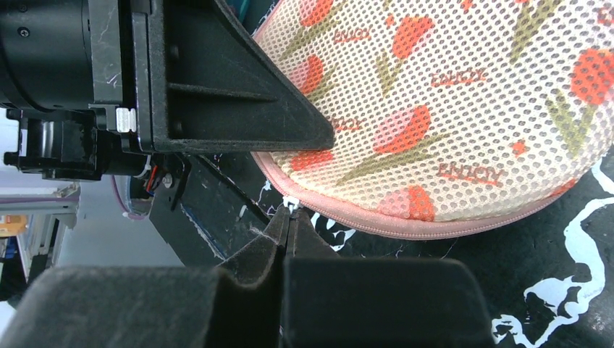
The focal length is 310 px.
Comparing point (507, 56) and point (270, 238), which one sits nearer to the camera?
point (270, 238)

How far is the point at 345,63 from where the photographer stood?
6.50 inches

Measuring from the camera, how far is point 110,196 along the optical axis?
0.543 metres

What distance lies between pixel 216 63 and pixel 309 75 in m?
0.056

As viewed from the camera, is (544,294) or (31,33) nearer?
(31,33)

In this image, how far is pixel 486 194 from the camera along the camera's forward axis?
11.5cm

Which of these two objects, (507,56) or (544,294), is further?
(544,294)

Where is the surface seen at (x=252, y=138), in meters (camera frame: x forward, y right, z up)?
(0.146, -0.026, 0.018)

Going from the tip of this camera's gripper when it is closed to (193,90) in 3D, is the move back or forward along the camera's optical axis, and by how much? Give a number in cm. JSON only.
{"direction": "back", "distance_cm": 1.9}

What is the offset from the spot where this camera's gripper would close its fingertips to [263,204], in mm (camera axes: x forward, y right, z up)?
(148, -34, -8)

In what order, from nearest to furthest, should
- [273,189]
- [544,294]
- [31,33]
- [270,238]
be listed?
[270,238] → [31,33] → [544,294] → [273,189]

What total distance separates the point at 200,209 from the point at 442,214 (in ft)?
1.003

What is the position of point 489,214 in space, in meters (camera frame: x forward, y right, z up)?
(0.115, 0.067, -0.014)

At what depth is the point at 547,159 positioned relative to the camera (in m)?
0.111

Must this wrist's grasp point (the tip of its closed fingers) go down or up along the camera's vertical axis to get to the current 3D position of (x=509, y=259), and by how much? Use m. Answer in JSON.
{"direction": "down", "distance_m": 0.028}

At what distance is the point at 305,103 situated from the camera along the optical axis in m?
0.154

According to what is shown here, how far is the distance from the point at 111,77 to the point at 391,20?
129 mm

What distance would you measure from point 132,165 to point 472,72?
41.4 centimetres

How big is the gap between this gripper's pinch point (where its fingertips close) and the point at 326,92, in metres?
0.067

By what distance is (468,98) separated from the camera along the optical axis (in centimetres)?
12.8

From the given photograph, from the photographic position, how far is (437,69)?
0.452 feet

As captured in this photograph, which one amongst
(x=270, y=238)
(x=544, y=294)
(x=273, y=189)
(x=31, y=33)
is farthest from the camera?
(x=273, y=189)

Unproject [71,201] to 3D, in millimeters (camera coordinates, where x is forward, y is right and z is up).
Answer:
(662, -504, -51)

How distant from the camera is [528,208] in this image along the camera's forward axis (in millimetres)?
113

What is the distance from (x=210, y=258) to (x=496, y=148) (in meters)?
0.305

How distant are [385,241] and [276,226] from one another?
0.413 feet

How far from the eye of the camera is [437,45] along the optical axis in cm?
14.0
